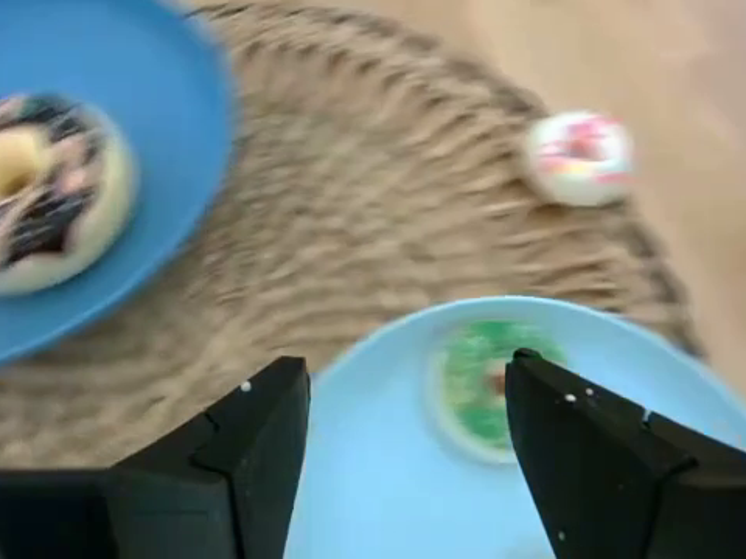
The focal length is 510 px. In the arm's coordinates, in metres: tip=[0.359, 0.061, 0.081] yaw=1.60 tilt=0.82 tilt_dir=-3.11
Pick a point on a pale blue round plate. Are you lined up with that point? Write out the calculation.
Pale blue round plate: pixel (372, 465)
Where the gripper would land if it went straight down: (390, 433)
Offset right in the image ≈ -0.006 m
Offset up in the image ≈ -0.011 m
Image right, in the arm's axes = (cos(yaw), sin(yaw)) = (cos(1.60), sin(1.60)) = (-0.029, 1.000)
Image up, in the arm's axes = (-sin(yaw), cos(yaw)) = (-1.000, -0.029)
Move = offset right · image right + offset up · image up = -0.006 · (-0.029, 1.000) + (-0.011) · (-1.000, -0.029) = (0.011, -0.006) m
New position = tip + move = (0.359, 0.061) + (0.011, -0.006) = (0.370, 0.055) m
Distance to move = √(0.011² + (-0.006)²) = 0.013 m
Lined up (within 0.02 m)? 0.013 < 0.02, so yes
